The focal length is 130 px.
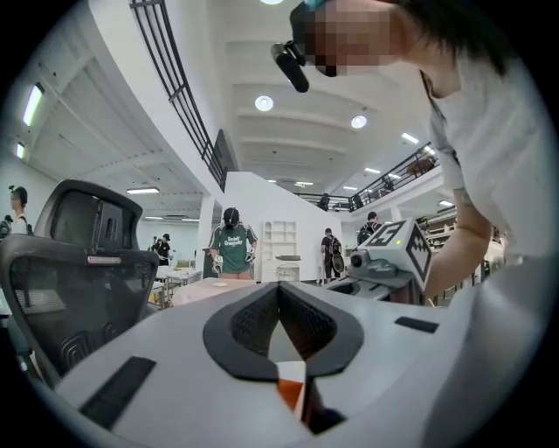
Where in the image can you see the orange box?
[291,395]

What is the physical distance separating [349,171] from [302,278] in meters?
5.463

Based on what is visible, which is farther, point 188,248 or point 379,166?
point 379,166

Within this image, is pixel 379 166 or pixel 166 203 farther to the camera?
pixel 379 166

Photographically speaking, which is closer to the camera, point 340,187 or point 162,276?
point 162,276

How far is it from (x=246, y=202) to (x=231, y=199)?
1.537 ft

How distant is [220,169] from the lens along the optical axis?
379.1 centimetres

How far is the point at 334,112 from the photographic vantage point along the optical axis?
3.391 metres

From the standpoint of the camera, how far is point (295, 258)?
3455 millimetres

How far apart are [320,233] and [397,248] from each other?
12.781 feet

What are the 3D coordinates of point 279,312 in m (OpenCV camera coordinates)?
(0.001, 0.078, 0.100)

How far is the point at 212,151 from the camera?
306.6 centimetres

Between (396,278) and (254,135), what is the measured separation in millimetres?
5645

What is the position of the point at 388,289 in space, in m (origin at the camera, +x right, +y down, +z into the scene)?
(0.101, 0.062, 0.093)

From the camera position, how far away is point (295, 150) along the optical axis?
5173 mm

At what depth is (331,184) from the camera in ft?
21.321

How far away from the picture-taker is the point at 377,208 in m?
4.143

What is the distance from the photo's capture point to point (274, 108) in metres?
3.464
